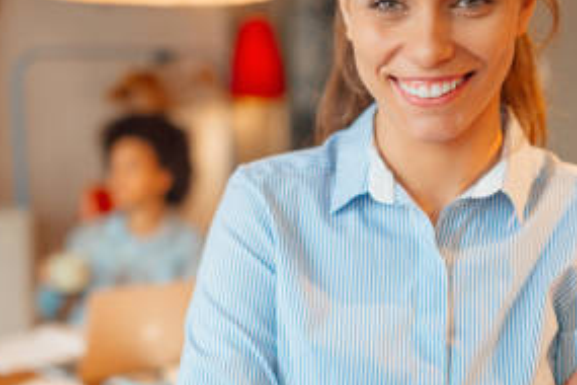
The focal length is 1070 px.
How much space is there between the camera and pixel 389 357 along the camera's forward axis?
1087 mm

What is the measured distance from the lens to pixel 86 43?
480 cm

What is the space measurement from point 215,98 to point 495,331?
414 cm

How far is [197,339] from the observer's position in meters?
1.13

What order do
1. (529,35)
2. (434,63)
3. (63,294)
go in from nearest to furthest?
1. (434,63)
2. (529,35)
3. (63,294)

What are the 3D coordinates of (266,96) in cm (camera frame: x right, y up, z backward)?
(-10, 42, -470)

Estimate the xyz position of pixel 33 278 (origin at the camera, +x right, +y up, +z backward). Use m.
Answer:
(-1.07, -0.36, -4.43)

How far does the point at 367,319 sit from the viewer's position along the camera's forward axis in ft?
3.60

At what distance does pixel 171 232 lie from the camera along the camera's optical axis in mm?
3348

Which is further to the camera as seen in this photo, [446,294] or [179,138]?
[179,138]

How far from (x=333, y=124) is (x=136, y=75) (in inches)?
138

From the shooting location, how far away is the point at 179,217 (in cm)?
344

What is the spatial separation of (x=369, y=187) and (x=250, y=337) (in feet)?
0.66

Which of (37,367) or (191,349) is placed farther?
(37,367)

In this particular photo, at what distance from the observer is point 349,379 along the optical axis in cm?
109

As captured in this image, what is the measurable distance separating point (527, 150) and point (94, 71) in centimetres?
386

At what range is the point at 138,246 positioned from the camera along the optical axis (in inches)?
130

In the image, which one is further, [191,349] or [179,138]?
[179,138]

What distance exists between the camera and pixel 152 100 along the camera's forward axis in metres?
4.80

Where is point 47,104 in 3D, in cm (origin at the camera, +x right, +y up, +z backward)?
(-108, 39, -473)

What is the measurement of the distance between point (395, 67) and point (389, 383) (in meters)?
0.32

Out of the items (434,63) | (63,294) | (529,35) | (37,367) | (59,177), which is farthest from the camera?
(59,177)

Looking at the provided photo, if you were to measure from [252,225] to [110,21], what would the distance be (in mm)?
3902
